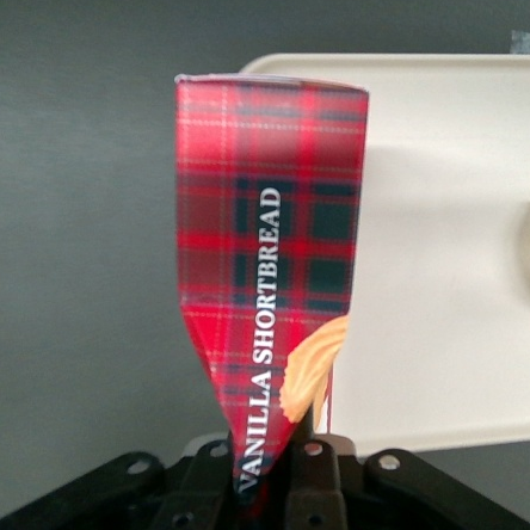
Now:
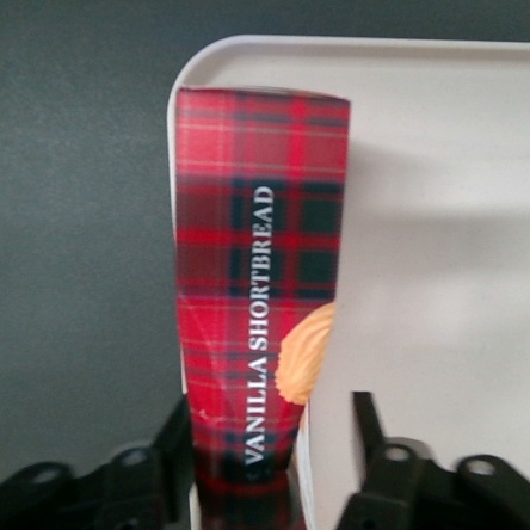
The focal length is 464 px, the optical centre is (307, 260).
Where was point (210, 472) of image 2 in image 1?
moved
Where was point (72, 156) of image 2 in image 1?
[154, 144]
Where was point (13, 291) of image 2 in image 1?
[113, 244]
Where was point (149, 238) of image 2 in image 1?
hidden
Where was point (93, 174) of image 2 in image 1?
[169, 157]
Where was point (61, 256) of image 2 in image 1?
[147, 217]
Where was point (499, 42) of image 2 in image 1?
[462, 52]
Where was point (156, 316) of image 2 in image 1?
hidden
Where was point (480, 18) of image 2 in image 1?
[447, 35]
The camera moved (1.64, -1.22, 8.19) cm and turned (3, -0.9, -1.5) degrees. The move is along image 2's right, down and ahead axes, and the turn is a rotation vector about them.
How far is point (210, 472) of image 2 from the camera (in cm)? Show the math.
Match in image 1: it moved, so can't triangulate
Depth by eye ~ 11.8 cm
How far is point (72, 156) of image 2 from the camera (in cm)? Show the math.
Match in image 1: (154, 144)
Lens distortion: small
Corrected for the turn = (154, 144) rotated by (-3, 0.9, 1.5) degrees = (167, 166)
Disparity in x = 167 - 72 = 95 px
Pixels from centre = 167 - 307 = -140 px
Depth = (focal length * move right - pixels from centre * move ahead) / disparity = (464 * 1.64 - (-140) * 8.19) / 95 = (760.96 - (-1146.6)) / 95 = 1907.56 / 95 = 20.1 cm
